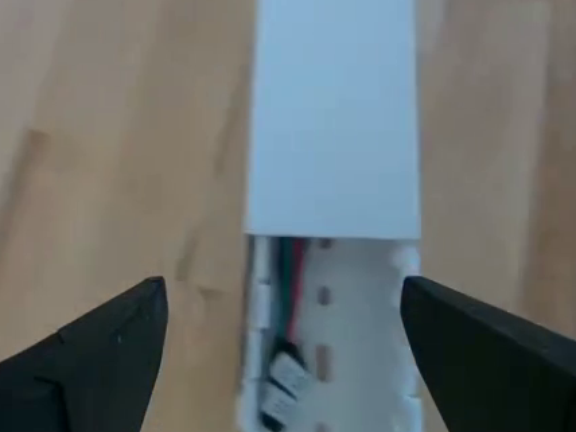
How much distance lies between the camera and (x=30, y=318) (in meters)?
0.173

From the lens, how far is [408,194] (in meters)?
0.124

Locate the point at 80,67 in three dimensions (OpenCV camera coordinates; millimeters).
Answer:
(-98, -70, 198)

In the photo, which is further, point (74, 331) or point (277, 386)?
point (277, 386)

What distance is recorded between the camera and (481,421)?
8.0 centimetres

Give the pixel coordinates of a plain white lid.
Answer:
(333,106)

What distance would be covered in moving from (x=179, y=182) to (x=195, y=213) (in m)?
0.016

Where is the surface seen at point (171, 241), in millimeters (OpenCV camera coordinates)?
(-49, 11, 179)

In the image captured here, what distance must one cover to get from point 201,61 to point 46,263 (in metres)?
0.113

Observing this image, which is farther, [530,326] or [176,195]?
[176,195]

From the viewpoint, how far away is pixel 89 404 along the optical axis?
0.205 ft

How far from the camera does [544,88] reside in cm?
19.1

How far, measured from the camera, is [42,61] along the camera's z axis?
200mm

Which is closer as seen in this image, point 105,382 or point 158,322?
point 105,382

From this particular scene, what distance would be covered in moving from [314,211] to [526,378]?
0.068 meters

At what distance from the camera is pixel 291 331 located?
0.170 metres

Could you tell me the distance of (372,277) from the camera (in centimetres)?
17.4

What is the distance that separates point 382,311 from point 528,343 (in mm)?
100
